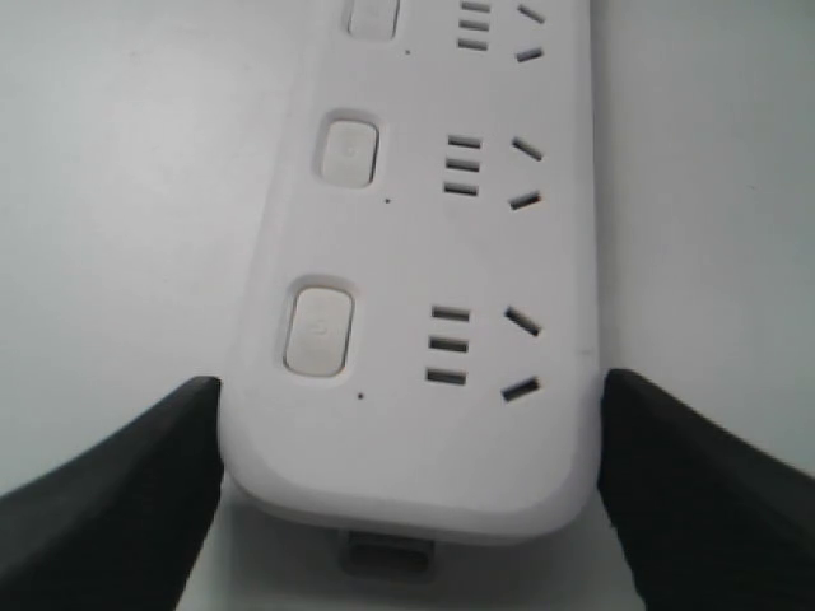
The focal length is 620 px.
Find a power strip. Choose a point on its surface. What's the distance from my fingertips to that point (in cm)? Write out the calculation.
Where the fingertips would meet: pixel (413, 443), depth ≈ 12.0 cm
Power strip: pixel (411, 387), depth ≈ 11.3 cm
Forward = object depth - fingertip depth = 11.3 - 12.0 = -0.7 cm
Right of the fingertips ≈ 0.0 cm
Down from the fingertips ≈ -1.2 cm
Distance = √(forward² + right² + down²) = √((-0.7)² + 0.0² + (-1.2)²) = 1.4 cm
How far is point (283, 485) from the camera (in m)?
0.104
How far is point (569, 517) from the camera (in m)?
0.108
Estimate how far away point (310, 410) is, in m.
0.110
